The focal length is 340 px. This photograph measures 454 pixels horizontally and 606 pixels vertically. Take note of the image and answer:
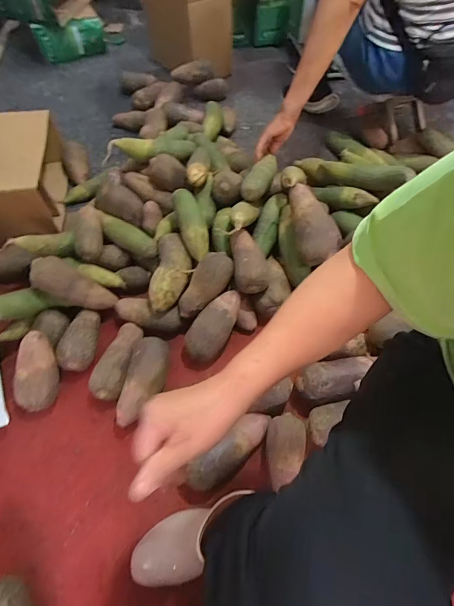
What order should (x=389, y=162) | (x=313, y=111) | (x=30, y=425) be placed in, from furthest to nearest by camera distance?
(x=313, y=111), (x=389, y=162), (x=30, y=425)

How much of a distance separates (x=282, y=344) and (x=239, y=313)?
0.46 m

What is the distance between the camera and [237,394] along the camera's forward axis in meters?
0.30

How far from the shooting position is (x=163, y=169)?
2.728 ft

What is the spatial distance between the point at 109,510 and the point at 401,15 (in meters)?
1.20

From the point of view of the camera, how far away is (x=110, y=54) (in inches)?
61.08

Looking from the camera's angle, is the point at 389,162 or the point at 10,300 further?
the point at 389,162

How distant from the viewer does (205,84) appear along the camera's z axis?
1.27 m

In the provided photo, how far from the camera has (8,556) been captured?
0.57m

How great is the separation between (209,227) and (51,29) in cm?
132.2

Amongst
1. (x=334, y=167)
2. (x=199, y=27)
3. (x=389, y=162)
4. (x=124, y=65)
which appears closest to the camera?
(x=334, y=167)

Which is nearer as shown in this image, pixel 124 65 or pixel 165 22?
pixel 165 22

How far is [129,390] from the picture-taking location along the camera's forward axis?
0.64 meters

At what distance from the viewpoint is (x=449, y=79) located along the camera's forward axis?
0.85 m

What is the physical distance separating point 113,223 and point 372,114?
1015mm

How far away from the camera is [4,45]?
1513 mm

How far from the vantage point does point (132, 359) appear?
0.67 metres

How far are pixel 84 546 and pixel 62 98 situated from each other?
5.052 feet

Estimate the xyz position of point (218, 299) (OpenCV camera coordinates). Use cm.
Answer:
(-1.7, -0.7, 70.3)

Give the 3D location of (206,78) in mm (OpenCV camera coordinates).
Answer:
(-76, -821, 1257)

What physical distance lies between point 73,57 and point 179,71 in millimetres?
657

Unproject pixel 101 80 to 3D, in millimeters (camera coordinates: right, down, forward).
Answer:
(-525, -930, 1437)

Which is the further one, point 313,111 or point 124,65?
point 124,65
